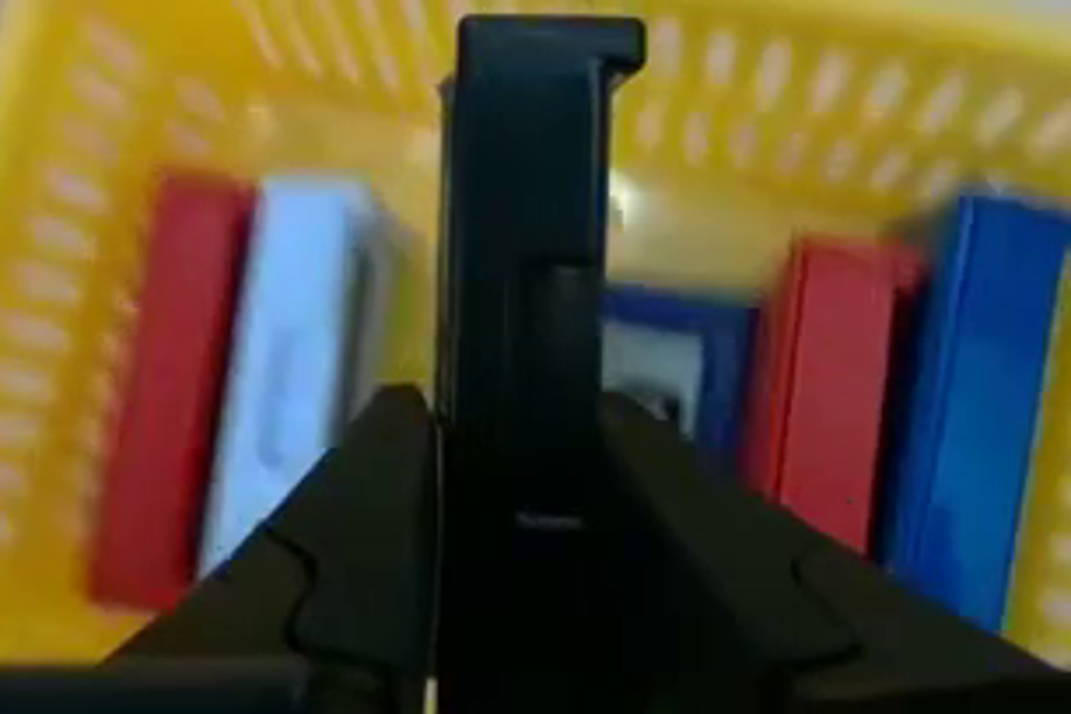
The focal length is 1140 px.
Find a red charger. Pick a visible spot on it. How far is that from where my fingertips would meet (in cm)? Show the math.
Where the fingertips would meet: pixel (510, 437), depth: about 10.9 cm
Red charger: pixel (201, 215), depth: about 16.5 cm
Ahead = object depth - fingertip depth = 16.5 - 10.9 = 5.6 cm
Right of the fingertips: about -3.9 cm
Down from the fingertips: about -2.3 cm
Total distance = sqrt(ahead^2 + right^2 + down^2) = sqrt(5.6^2 + (-3.9)^2 + (-2.3)^2) = 7.2 cm
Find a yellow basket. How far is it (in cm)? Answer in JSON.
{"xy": [239, 5], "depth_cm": 16.8}
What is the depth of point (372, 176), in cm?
19.6
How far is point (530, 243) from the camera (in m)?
0.089
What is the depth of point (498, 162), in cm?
9.0
